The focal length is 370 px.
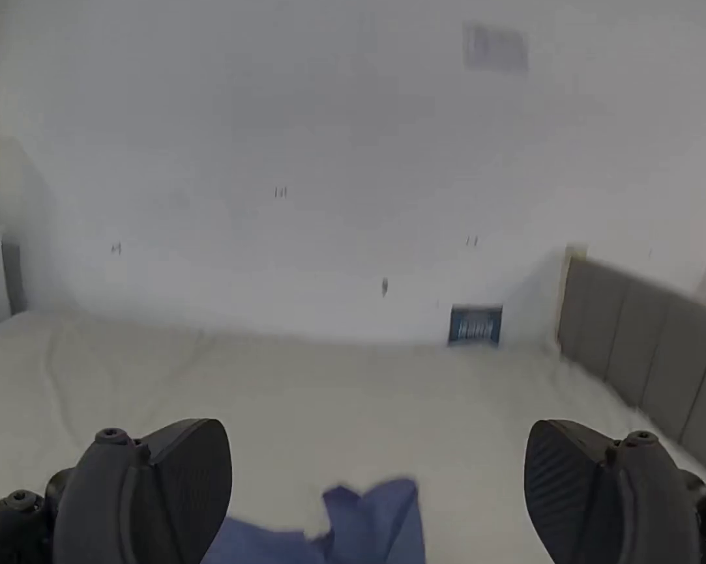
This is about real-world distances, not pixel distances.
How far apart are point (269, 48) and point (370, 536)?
1.281 meters

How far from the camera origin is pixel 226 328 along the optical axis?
1.225 metres

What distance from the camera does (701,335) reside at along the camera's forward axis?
46.2 centimetres

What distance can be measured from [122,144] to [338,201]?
828 millimetres

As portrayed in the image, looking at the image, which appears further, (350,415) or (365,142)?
(365,142)

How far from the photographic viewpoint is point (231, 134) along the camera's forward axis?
3.588 feet

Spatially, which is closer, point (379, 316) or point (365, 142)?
point (365, 142)

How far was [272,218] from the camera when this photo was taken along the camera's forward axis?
114.6 cm

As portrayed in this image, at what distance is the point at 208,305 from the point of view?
1216 millimetres

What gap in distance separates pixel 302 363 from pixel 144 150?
2.981 feet

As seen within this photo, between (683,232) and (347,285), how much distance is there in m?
1.346

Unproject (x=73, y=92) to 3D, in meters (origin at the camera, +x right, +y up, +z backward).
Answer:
(-1.128, 0.724, -1.072)

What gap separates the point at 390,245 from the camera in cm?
114.8

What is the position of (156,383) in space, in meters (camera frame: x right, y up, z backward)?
(-0.481, -0.250, -0.809)

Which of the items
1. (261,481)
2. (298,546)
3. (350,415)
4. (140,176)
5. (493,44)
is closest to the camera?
(298,546)

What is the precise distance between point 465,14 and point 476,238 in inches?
29.67

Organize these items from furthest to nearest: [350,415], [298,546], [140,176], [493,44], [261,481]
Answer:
[140,176] > [493,44] > [350,415] > [261,481] > [298,546]

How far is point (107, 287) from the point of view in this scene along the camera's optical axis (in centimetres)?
122.9

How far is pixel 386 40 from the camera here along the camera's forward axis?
3.285ft

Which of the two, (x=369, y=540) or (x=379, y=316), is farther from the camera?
(x=379, y=316)

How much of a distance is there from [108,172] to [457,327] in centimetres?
136.4

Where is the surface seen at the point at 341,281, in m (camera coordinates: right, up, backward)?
(-0.035, 0.003, -1.178)

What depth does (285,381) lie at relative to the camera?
896 millimetres
